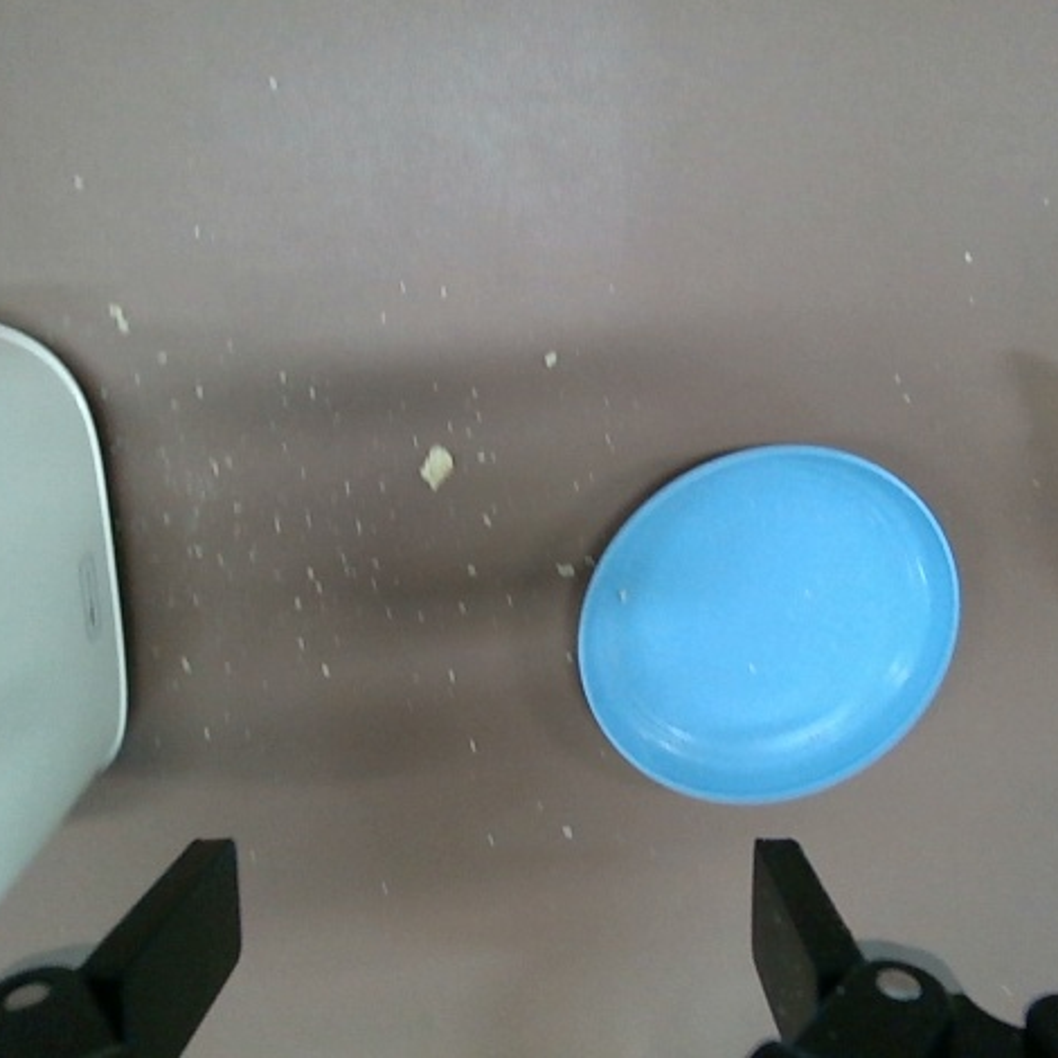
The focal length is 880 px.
Query: From this photo, how wide is the blue plate, in cm?
Result: 19.8
Query: the depth at the blue plate, in cm?
Result: 46.4
